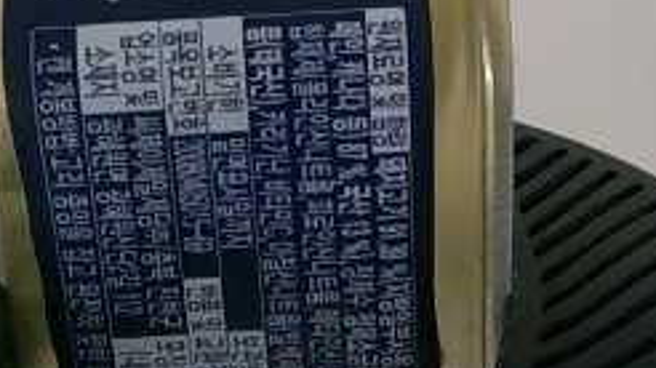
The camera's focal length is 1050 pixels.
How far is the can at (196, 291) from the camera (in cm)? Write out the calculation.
Actual size ~ 4.5 cm
Endpoints: (12, 309), (508, 261)
Apparent size = sqrt((508 - 12)**2 + (309 - 261)**2) = 498 px
Distance = focal length * actual size / apparent size = 1050 * 4.5 / 498 = 9.5 cm
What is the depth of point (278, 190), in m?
0.091
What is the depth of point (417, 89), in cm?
9.0
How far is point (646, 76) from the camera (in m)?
0.273
